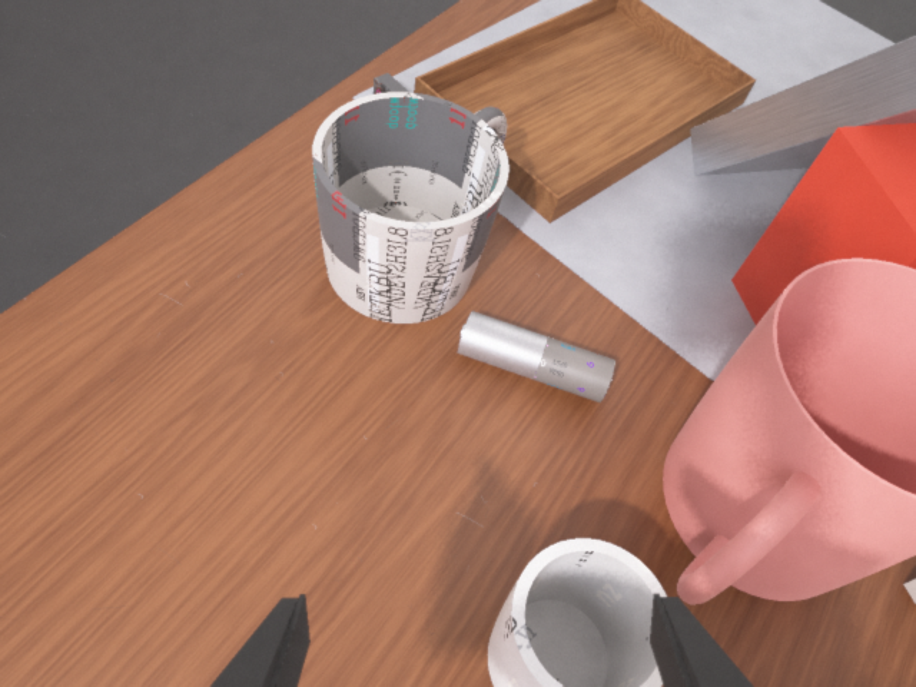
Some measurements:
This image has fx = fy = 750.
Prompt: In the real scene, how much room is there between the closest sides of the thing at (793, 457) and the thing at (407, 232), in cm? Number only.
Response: 11.3

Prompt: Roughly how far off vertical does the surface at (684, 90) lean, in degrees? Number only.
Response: 90

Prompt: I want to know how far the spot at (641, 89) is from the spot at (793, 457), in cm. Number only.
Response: 32.0

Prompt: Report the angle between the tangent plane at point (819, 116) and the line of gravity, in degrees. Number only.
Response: 0

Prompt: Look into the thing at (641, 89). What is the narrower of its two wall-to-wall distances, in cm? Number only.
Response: 11.4

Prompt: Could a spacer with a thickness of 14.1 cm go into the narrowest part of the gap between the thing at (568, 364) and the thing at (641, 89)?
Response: No.

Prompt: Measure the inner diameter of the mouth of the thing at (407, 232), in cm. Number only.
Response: 7.7

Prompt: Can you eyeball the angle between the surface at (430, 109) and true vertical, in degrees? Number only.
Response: 2

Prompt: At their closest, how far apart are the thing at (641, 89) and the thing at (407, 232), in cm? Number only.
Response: 1.7

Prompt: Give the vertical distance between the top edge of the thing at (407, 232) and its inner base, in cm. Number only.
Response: 6.5

